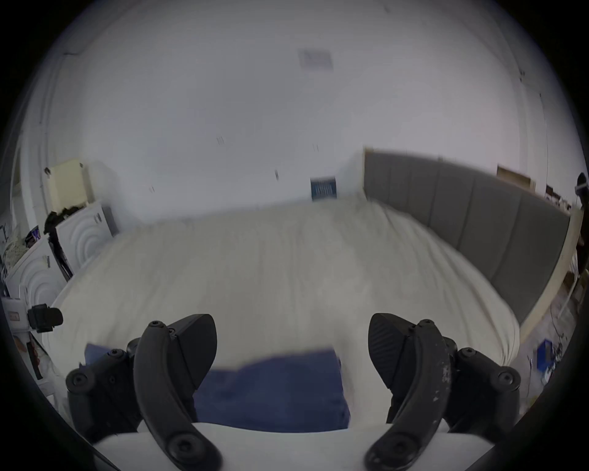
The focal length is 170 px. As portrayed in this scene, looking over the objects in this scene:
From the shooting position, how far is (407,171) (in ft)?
1.977

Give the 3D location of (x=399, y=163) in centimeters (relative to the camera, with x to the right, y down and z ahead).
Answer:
(47.6, -32.9, 65.4)

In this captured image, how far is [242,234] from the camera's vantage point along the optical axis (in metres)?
0.736

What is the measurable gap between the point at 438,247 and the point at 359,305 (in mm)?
338

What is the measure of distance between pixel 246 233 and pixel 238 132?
0.685m

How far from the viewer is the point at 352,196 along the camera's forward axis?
3.601 feet

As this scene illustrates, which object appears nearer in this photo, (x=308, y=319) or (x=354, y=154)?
(x=308, y=319)

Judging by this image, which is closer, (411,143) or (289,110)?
(289,110)

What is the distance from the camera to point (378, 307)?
349 mm

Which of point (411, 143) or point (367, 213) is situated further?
point (411, 143)

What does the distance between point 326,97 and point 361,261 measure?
1.038 m

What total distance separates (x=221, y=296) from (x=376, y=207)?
0.789 m

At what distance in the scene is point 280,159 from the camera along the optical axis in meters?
1.044

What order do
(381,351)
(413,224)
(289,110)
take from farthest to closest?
(289,110) → (413,224) → (381,351)

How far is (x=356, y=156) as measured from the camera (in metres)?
1.071

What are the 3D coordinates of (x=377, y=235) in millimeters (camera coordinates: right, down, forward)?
(310, -3, 602)

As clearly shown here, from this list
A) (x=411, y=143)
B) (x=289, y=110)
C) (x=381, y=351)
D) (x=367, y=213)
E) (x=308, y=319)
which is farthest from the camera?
(x=411, y=143)

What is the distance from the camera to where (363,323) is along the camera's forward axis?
0.322 meters

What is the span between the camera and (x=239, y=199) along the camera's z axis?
1130 millimetres

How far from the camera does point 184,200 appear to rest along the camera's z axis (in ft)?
3.546

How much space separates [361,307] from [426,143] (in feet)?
4.860

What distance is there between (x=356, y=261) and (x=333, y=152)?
2.760 ft

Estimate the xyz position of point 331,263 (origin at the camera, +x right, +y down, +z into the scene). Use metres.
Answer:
(0.108, 0.081, 0.503)
